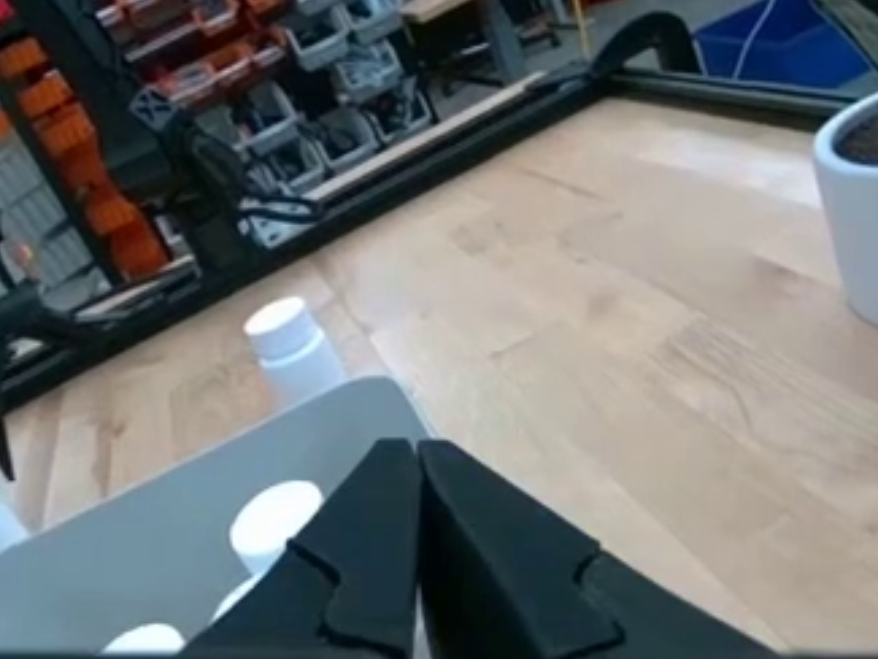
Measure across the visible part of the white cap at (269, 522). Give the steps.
Real span ≈ 3.5 cm
Edges: (241, 557), (305, 480)
Span in the image = √((305 − 241)² + (557 − 480)²) = 100 px
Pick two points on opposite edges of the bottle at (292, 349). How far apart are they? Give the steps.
Real span ≈ 3.8 cm
Edges: (260, 366), (323, 335)
Span in the image = √((323 − 260)² + (366 − 335)²) = 70 px
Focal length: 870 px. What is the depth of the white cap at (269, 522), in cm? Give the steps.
Depth = focal length × real span / span in the image = 870 × 3.5 / 100 = 30.4 cm
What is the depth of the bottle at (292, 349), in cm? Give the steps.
Depth = focal length × real span / span in the image = 870 × 3.8 / 70 = 47.2 cm
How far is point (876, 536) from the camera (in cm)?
27.7
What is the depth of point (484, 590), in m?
0.073
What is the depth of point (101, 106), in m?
0.672
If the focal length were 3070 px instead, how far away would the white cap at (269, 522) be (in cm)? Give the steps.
Depth = focal length × real span / span in the image = 3070 × 3.5 / 100 = 107.5 cm
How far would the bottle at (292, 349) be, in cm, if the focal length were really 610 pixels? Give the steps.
Depth = focal length × real span / span in the image = 610 × 3.8 / 70 = 33.1 cm
